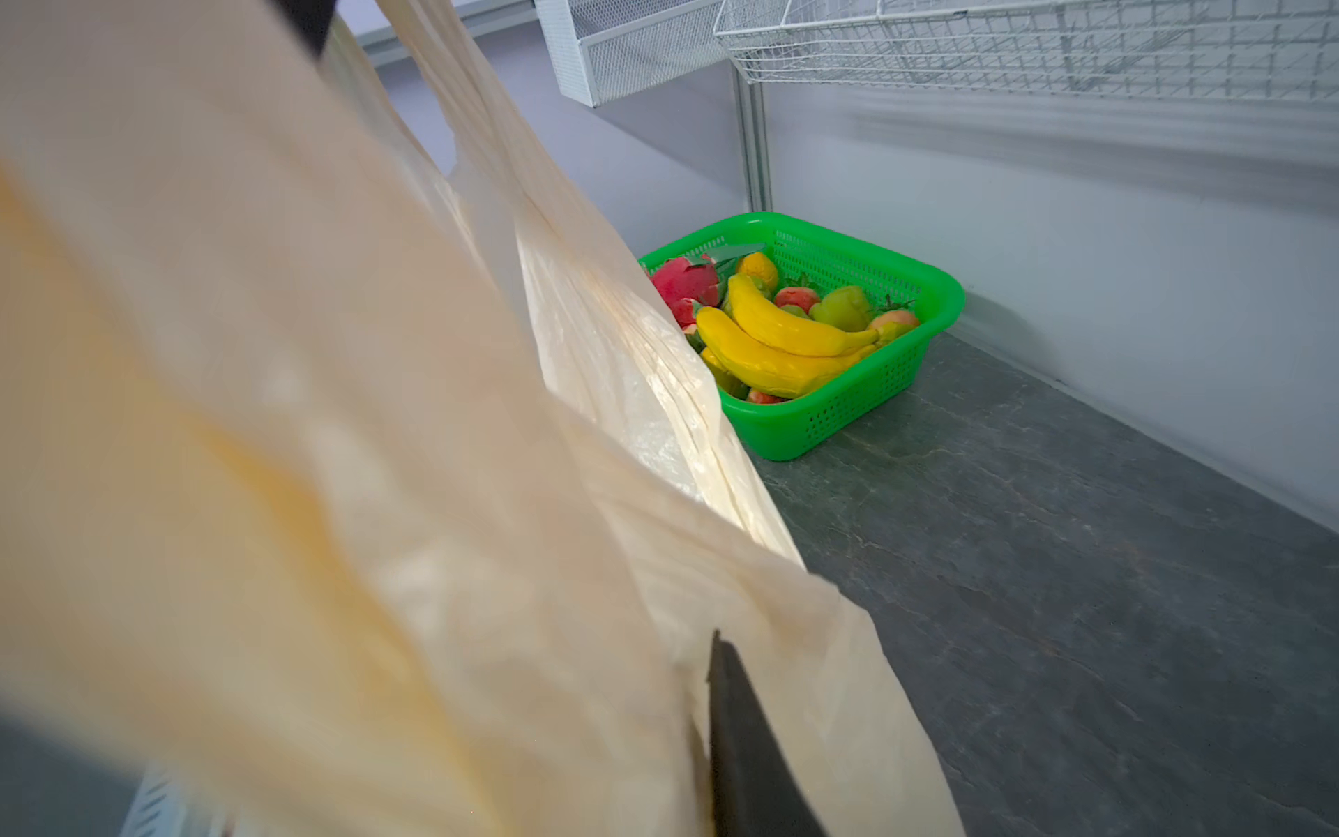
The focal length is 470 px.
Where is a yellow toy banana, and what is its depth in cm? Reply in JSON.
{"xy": [774, 326], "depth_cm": 43.5}
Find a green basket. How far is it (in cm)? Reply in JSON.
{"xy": [834, 259], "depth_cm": 56.5}
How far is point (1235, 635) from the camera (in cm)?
28.6
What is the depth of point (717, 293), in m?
0.61
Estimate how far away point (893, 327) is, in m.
0.42
